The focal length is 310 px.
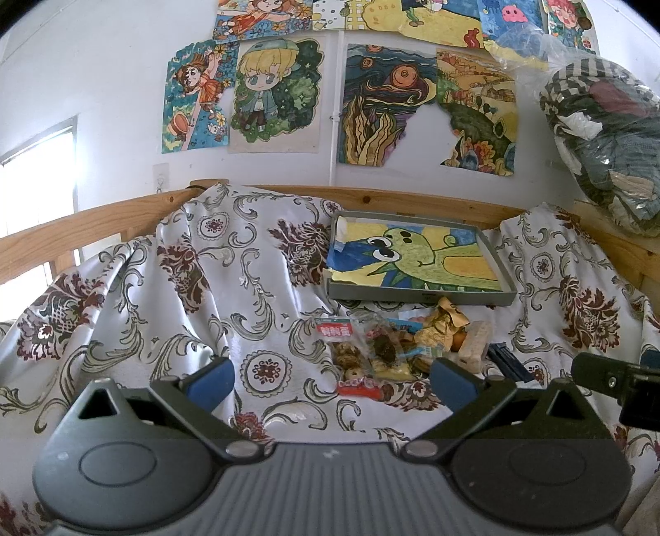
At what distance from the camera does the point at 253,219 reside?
0.563 m

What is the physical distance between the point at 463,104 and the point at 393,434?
83.3 centimetres

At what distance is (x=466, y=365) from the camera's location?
37.6 centimetres

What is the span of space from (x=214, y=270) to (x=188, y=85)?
0.682m

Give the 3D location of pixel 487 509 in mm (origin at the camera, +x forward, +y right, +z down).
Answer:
(37, 27, 39)

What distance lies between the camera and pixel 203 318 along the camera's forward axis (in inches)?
13.46

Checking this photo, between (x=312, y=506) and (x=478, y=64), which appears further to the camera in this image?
(x=478, y=64)

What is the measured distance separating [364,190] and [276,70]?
0.437 meters

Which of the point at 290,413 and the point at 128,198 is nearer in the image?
the point at 290,413

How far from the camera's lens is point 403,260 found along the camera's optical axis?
1.974ft

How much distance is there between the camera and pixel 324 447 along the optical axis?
60 mm

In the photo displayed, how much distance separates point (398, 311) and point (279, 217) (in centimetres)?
29.1

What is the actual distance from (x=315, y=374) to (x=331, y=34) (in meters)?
0.861

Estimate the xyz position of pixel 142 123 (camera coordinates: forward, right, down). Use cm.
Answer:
(75.2, -62.5, -53.3)

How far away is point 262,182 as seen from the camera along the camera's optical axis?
80.7cm

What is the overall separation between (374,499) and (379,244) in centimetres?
61.1

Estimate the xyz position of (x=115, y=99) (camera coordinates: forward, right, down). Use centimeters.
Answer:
(71.7, -76.9, -65.8)

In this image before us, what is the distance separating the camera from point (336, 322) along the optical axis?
453mm

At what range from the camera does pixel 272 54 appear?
0.671 metres

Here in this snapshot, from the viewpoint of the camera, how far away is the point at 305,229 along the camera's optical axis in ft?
2.012

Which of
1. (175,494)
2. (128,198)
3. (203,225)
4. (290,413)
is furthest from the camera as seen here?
(128,198)

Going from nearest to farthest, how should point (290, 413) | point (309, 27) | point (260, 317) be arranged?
point (290, 413)
point (260, 317)
point (309, 27)

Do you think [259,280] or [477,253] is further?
[477,253]
